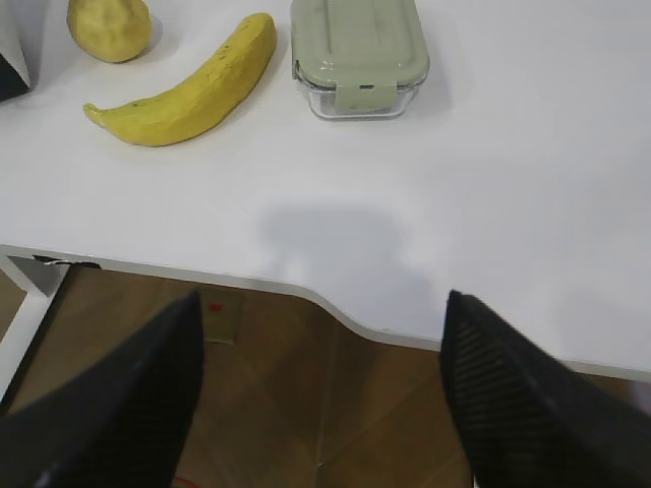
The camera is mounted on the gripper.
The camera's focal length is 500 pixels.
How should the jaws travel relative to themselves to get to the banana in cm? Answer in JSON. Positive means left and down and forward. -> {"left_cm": 9.9, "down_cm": -0.8, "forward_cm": 30.5}
